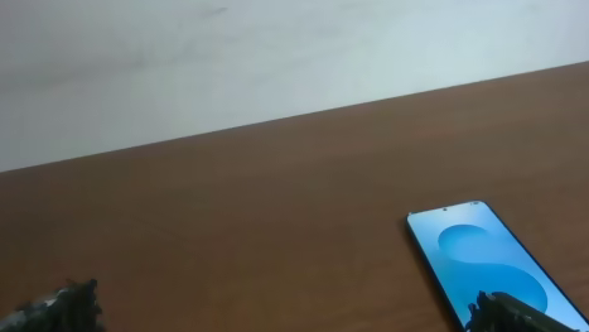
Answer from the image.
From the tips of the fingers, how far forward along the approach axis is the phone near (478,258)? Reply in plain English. Measured along the approach axis, the fingertips are short of the phone near (478,258) by 18.1 centimetres.
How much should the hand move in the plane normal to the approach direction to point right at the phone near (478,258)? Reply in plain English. Aligning the claw with the phone near (478,258) in the gripper's frame takes 14.3 centimetres right and 13.1 centimetres down.
